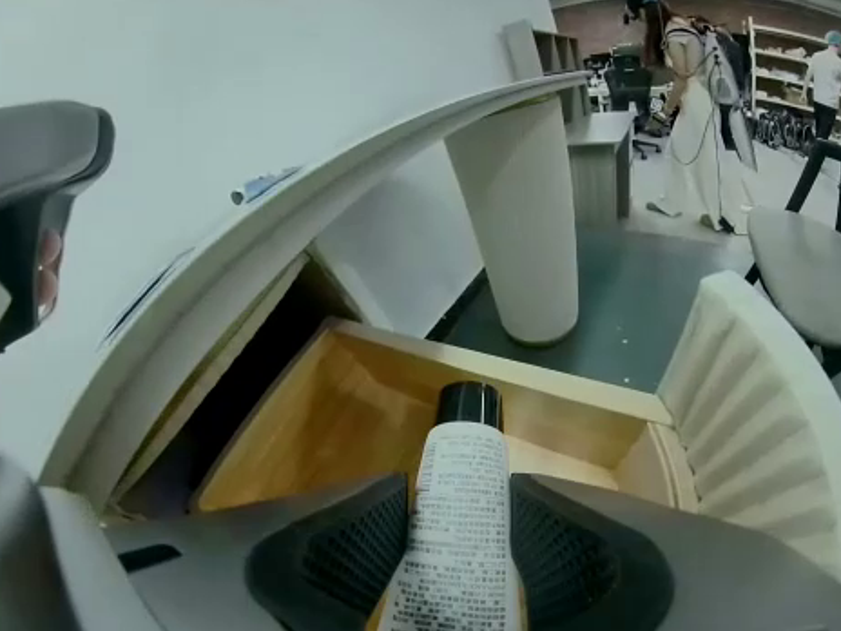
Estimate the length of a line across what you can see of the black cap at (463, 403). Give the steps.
True size ≈ 2.7 cm
Endpoints: (438, 402), (500, 406)
Size in pixels = √((500 − 438)² + (406 − 402)²) = 62 px
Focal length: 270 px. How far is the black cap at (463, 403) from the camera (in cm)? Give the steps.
Distance = focal length × true size ÷ size in pixels = 270 × 2.7 ÷ 62 = 11.8 cm
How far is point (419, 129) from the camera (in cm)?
15.7
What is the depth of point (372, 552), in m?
0.073
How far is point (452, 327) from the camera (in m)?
1.109
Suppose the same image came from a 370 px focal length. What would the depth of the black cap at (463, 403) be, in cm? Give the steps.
Distance = focal length × true size ÷ size in pixels = 370 × 2.7 ÷ 62 = 16.1 cm
